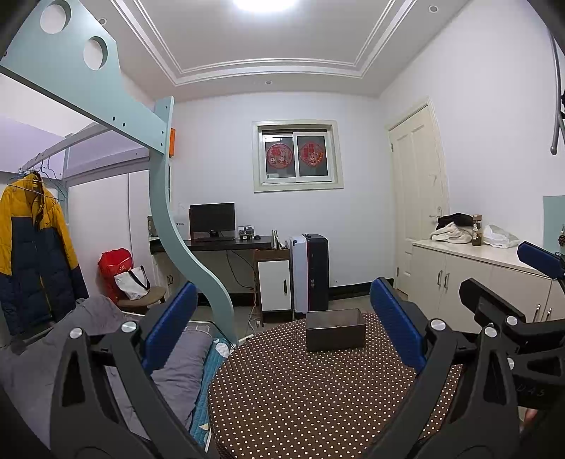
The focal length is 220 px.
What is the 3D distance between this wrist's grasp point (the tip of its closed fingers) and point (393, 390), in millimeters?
361

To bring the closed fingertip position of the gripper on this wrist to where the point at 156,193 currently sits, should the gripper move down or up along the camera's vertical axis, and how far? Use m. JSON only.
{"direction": "up", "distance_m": 0.151}

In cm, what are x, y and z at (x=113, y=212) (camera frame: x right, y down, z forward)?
(-149.6, -5.2, 148.9)

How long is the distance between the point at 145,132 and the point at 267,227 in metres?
1.777

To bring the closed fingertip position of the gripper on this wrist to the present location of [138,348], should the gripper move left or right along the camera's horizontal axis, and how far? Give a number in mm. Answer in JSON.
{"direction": "left", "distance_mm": 54}

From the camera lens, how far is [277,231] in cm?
238.2

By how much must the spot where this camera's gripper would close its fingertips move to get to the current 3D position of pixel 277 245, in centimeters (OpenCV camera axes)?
(-5.4, 19.7, 175.2)

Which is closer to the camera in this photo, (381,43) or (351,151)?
(381,43)

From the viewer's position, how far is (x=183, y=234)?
225.0cm

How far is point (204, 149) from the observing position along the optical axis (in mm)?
2338

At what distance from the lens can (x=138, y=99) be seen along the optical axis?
5.696 feet

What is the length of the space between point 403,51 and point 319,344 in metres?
2.430

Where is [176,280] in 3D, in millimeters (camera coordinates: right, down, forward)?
(-1229, 712, 2220)

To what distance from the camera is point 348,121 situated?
8.022 feet

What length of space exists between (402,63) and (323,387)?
265.1 cm

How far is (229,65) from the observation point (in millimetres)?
1882

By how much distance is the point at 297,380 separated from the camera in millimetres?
339

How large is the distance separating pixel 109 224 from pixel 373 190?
2774 mm

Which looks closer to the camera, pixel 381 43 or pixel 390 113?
pixel 381 43

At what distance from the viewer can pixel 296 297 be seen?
1.882m

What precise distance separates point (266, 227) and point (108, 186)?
5.474ft

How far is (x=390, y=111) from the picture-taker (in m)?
2.248

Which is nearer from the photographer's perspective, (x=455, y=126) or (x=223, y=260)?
(x=455, y=126)

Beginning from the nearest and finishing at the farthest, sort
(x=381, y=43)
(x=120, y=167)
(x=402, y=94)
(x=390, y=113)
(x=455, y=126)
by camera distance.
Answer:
(x=120, y=167)
(x=455, y=126)
(x=381, y=43)
(x=402, y=94)
(x=390, y=113)

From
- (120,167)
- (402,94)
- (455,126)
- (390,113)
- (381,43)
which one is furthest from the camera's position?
(390,113)

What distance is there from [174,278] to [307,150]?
2.147m

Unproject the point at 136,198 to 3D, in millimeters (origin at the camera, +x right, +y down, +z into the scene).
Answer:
(-1411, -193, 1748)
